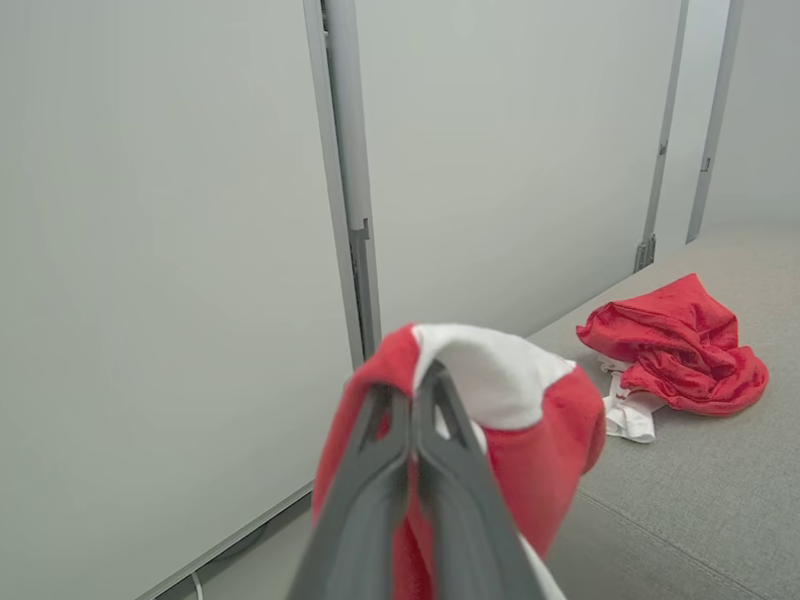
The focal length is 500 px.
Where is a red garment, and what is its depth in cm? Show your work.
Location: (664, 329)
Edge pixels: (632, 299), (734, 412)
Size in the image = √((734 - 632)² + (412 - 299)²) = 152 px
Real size ≈ 15.5 cm
Distance = focal length × real size / size in the image = 500 × 15.5 / 152 = 51.0 cm
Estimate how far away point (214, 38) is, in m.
0.547
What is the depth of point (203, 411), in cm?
67.8
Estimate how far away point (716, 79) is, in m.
1.247
